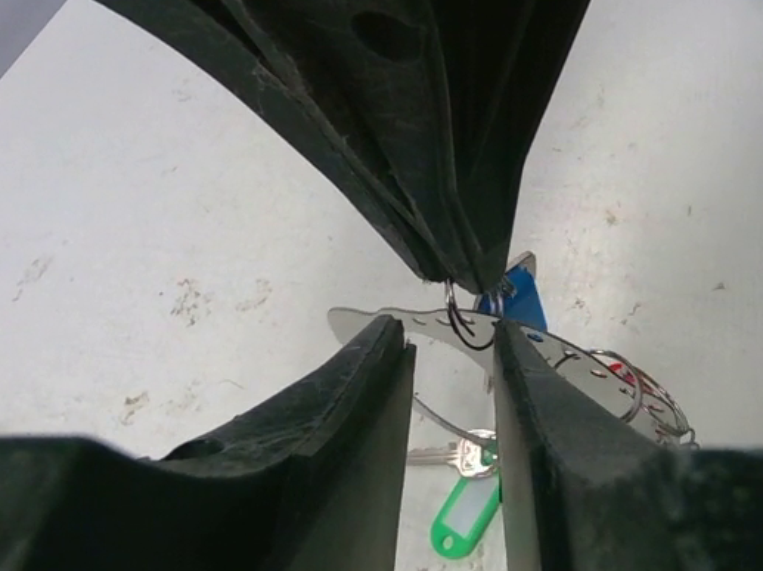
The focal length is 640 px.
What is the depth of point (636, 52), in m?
0.43
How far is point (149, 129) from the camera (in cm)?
51.1
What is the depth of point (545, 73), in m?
0.12
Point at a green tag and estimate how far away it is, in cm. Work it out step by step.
Position in the image: (470, 506)
Opposite edges: (442, 556), (486, 478)
Size in the image = sqrt((486 - 442)^2 + (556 - 478)^2) = 90 px
Real size ≈ 3.9 cm
Depth = focal length * real size / size in the image = 640 * 3.9 / 90 = 27.7 cm
